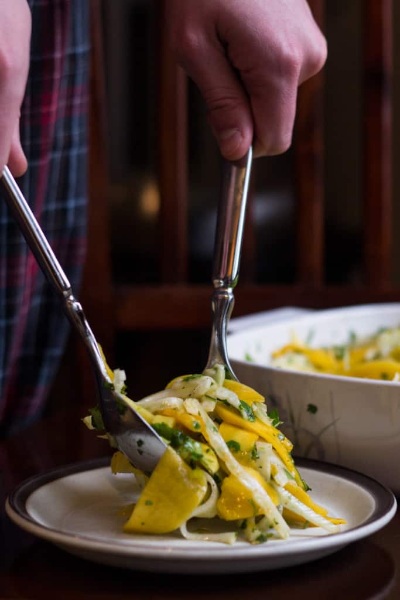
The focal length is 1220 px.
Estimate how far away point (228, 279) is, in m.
0.74
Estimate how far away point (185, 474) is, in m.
0.61
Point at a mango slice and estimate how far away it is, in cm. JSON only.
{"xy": [167, 497], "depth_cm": 60.4}
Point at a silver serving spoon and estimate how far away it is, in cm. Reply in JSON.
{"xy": [228, 256], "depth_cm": 74.3}
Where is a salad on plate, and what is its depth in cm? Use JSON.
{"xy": [215, 465], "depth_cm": 61.7}
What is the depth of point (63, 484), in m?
0.68
